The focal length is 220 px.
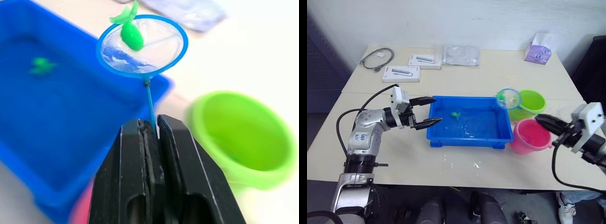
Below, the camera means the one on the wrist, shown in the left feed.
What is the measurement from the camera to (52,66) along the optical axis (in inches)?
13.58

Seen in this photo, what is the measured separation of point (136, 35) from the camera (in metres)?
0.176

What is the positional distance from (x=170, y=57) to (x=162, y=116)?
9.7 cm

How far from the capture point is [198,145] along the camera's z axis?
0.226 feet

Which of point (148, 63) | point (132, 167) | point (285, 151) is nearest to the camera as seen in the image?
point (132, 167)

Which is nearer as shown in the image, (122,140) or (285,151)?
(122,140)

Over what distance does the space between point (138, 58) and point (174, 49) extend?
30 millimetres

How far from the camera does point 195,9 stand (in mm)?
623

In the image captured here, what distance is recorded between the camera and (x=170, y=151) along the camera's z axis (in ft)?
0.221

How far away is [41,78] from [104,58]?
0.674ft

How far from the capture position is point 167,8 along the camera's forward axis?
0.595 meters

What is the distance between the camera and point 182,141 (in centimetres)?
6.9

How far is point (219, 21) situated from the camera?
641mm

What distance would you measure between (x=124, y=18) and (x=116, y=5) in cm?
45.5

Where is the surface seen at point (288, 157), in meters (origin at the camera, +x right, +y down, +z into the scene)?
(0.140, 0.046, 0.227)

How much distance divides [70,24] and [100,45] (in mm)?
185

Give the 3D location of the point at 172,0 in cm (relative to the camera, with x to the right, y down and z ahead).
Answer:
(6.6, -32.3, 63.2)

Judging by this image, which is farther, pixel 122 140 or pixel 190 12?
pixel 190 12

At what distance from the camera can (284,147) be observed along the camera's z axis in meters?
0.241

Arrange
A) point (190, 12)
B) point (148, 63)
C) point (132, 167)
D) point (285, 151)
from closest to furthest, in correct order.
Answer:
1. point (132, 167)
2. point (148, 63)
3. point (285, 151)
4. point (190, 12)

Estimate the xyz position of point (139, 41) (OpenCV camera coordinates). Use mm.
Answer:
(-8, -57, 176)

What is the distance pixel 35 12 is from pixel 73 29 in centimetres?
8.1

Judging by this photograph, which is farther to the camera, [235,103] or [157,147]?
[235,103]
